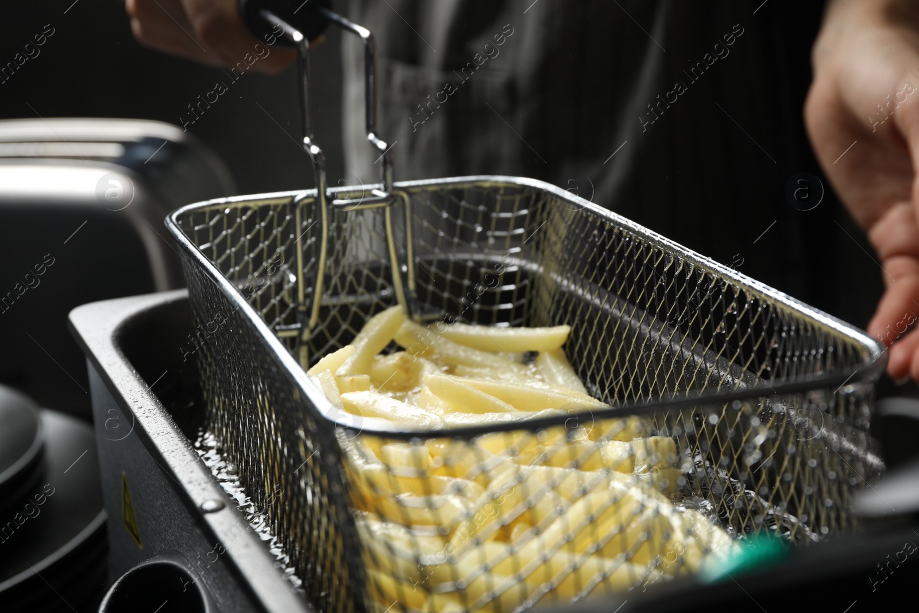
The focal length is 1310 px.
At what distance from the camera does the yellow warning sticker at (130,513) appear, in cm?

56.2 cm.

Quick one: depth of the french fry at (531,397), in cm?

54.8 cm.

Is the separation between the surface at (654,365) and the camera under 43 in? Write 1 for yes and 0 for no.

1

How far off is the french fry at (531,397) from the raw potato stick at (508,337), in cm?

8.1 cm.

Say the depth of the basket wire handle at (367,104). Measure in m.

0.636 m.

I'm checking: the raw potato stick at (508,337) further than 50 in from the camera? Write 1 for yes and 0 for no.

0

